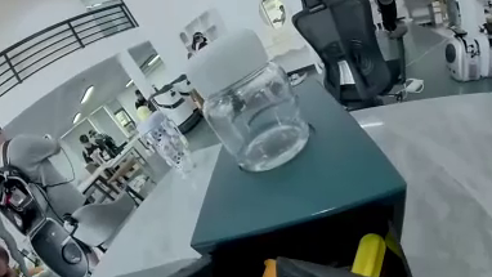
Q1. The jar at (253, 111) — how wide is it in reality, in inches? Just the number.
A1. 2.8

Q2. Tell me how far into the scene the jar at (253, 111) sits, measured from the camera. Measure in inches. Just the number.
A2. 5.4

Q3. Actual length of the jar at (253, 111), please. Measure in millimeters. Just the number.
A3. 105

